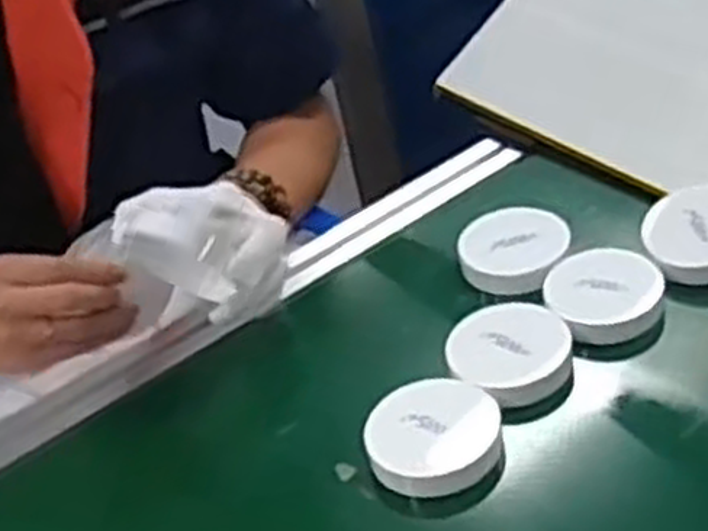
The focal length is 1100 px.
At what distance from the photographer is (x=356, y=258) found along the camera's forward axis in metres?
0.81

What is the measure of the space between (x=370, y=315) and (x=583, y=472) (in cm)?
19.9

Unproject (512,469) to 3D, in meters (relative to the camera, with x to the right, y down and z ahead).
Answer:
(0.096, 0.125, 0.661)

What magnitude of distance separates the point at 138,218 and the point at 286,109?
30.7 cm

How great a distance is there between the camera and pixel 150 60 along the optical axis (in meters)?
0.92

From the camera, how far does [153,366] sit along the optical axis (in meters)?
0.76

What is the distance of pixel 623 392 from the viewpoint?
666mm

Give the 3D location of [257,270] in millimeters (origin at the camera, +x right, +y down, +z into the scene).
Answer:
(-57, 4, 703)

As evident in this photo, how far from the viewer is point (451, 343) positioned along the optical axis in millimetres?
691

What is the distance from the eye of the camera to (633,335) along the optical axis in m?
0.69

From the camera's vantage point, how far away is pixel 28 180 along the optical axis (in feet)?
3.14

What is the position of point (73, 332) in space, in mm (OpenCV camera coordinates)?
(-191, 49, 818)

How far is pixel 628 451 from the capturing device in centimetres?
64.5

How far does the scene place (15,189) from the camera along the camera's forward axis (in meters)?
0.95

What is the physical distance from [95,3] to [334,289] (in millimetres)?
294

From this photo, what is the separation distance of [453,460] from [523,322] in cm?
11.1

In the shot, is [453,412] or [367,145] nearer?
[453,412]

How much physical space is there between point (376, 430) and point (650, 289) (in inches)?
7.95

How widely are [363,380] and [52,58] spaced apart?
1.170ft
